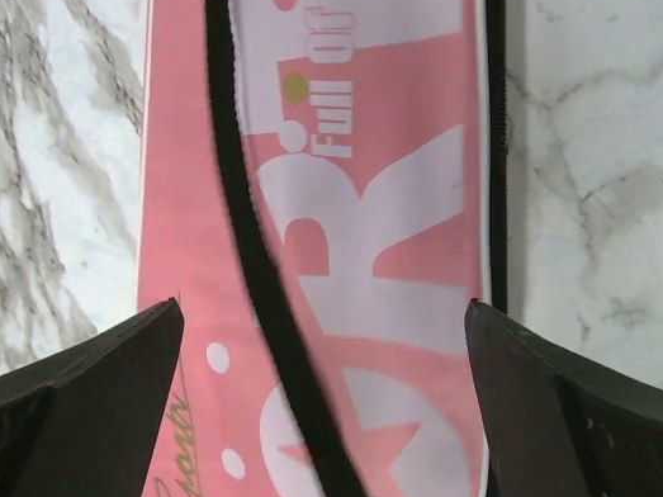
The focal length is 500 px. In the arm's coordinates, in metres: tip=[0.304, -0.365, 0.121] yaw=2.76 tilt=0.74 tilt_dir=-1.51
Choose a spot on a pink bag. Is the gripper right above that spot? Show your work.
Pink bag: pixel (356, 96)
Spot straight below the gripper: (391, 260)
Gap right in the image: about -0.015 m
Gap up in the image: about 0.068 m
Image right, in the arm's axes = (cos(yaw), sin(yaw)) = (cos(2.76), sin(2.76)) = (-0.928, 0.372)
Image up, in the arm's axes = (-sin(yaw), cos(yaw)) = (-0.372, -0.928)
Move = gap right * image right + gap up * image up = -0.015 * (-0.928, 0.372) + 0.068 * (-0.372, -0.928) = (-0.011, -0.069) m
Goal = tip + move = (0.304, -0.365) + (-0.011, -0.069) = (0.293, -0.434) m
Distance to move = sqrt((-0.011)^2 + (-0.069)^2) = 0.070 m
Lined up (within 0.02 m)? 0.070 >= 0.02, so no
